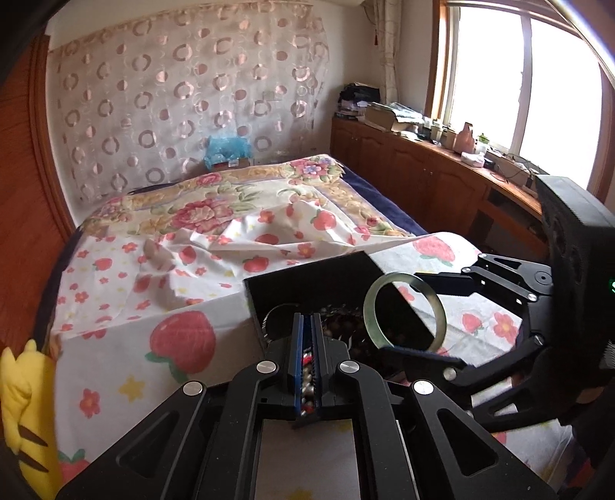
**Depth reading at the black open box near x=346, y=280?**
24.4 cm

